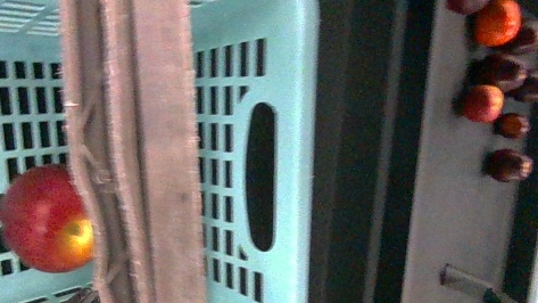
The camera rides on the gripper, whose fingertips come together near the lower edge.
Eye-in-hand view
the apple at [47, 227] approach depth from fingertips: 179 mm
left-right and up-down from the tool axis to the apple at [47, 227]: 144 mm to the left, 98 mm down
